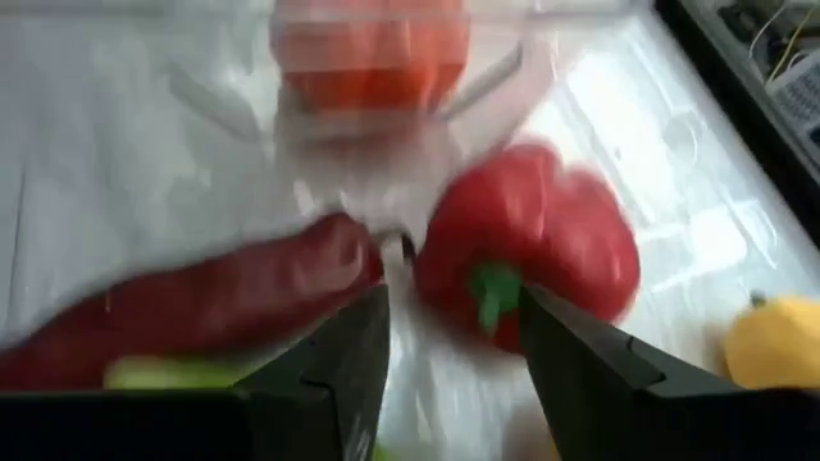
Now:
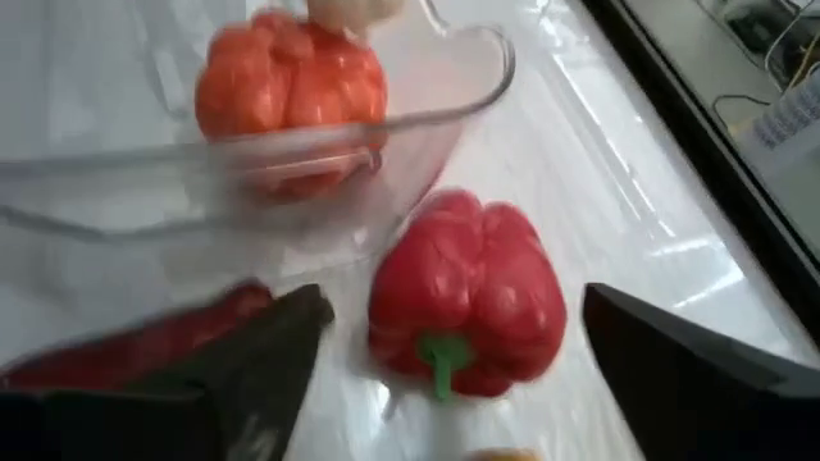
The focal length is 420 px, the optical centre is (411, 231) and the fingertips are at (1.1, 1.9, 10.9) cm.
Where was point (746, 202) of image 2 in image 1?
[785, 159]
